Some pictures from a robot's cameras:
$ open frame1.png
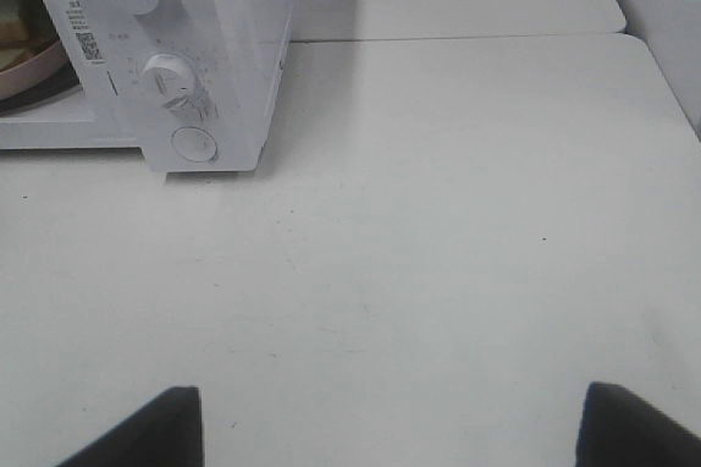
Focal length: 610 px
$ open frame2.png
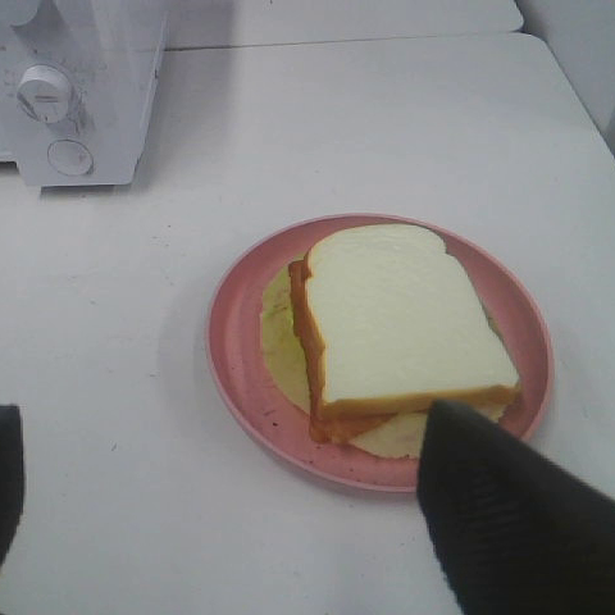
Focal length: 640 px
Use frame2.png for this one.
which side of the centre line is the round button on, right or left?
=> left
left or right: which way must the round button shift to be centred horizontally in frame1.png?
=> right
